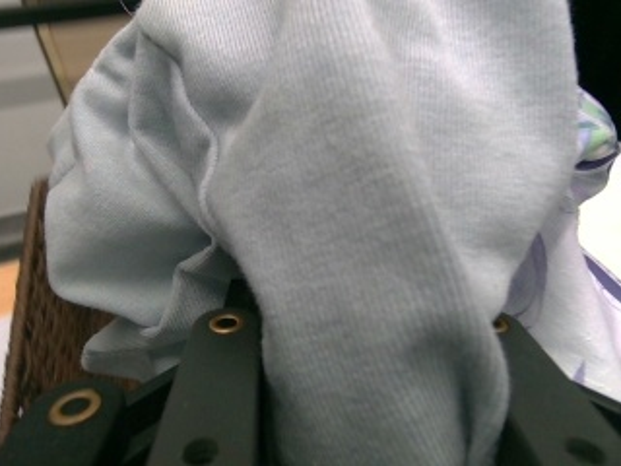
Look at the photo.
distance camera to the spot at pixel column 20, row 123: 1.16 m
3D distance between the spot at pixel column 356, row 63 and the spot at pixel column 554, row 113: 0.04 m
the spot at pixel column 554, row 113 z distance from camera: 0.08 m
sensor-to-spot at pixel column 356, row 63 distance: 0.06 m
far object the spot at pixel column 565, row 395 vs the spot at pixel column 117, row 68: The spot at pixel column 117, row 68
